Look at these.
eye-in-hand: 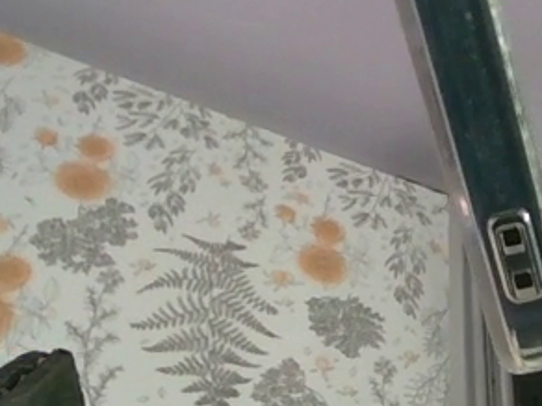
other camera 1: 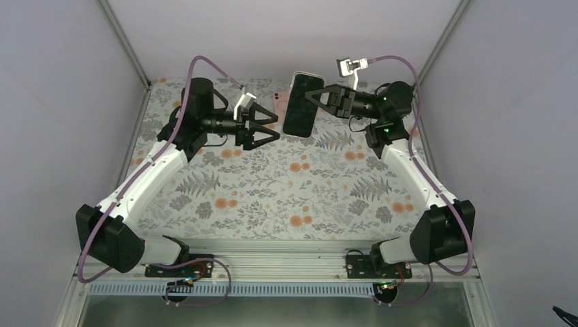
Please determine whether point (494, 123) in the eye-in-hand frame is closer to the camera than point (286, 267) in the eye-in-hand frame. Yes.
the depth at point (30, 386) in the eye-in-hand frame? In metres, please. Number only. 0.089
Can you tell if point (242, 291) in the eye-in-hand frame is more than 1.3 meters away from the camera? No.
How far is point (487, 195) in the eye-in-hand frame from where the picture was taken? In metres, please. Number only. 0.096
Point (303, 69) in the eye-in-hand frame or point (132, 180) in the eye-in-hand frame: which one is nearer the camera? point (132, 180) in the eye-in-hand frame
